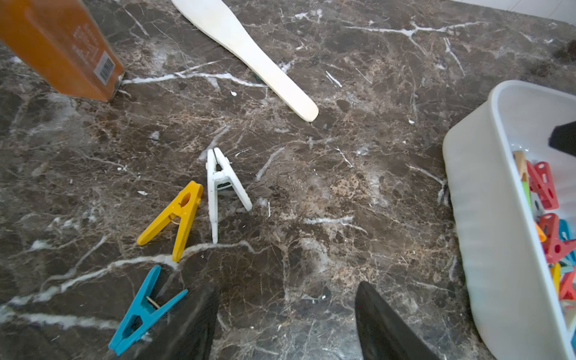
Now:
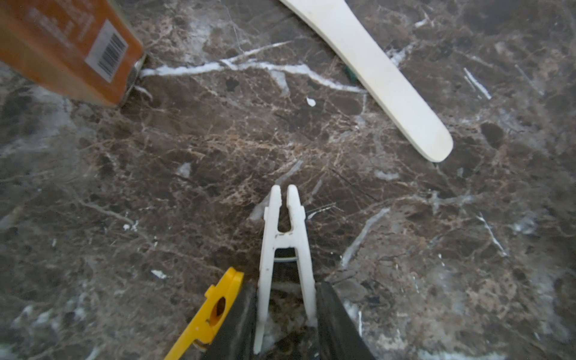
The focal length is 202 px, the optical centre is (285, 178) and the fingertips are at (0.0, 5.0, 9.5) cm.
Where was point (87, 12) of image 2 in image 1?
[95, 46]
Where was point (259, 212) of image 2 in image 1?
[204, 155]
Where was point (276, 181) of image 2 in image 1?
[214, 137]
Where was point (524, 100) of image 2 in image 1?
[361, 86]
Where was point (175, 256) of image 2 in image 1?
[152, 182]
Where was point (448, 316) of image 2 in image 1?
[320, 200]
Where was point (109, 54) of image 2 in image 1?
[105, 69]
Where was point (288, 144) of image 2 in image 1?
[221, 117]
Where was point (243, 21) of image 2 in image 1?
[188, 50]
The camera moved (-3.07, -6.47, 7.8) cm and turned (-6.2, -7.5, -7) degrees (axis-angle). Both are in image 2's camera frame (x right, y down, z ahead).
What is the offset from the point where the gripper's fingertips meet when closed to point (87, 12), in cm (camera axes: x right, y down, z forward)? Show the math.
In image 1: (95, 46)
Lens distortion: small
Without the rotation = (95, 46) rotated by (6.2, 7.5, 7) degrees = (144, 8)
Shift in x = 144 − 87 = 57 px
Pixels from centre = 144 − 285 = -141 px
Depth = (focal length × move right − pixels from centre × move ahead) ÷ shift = (202 × (-3.07) − (-141) × 7.8) ÷ 57 = (-620.14 − (-1099.8)) ÷ 57 = 479.66 ÷ 57 = 8.4 cm
Right of the camera ≈ -8.3 cm
Down from the camera ≈ -6.5 cm
From the fingertips = (right, down, depth) − fingertips = (-8.3, -6.5, 8.4) − (0.0, 5.0, 9.5) = (-8.3, -11.5, -1.1) cm
Would the fingertips close on that exact spot? no
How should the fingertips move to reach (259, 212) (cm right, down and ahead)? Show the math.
In image 1: (204, 155)
Lens distortion: small
Without the rotation = (204, 155) rotated by (6.2, 7.5, 7) degrees = (237, 126)
Shift in y = 126 − 212 = -86 px
Pixels from centre = 126 − 178 = -52 px
Depth = (focal length × move down − pixels from centre × move ahead) ÷ shift = (202 × (-6.47) − (-52) × 7.8) ÷ (-86) = (-1306.94 − (-405.6)) ÷ (-86) = -901.34 ÷ (-86) = 10.5 cm
Right of the camera ≈ -1.4 cm
Down from the camera ≈ 1.6 cm
From the fingertips = (right, down, depth) − fingertips = (-1.4, 1.6, 10.5) − (0.0, 5.0, 9.5) = (-1.4, -3.4, 1.0) cm
Would the fingertips close on that exact spot? no
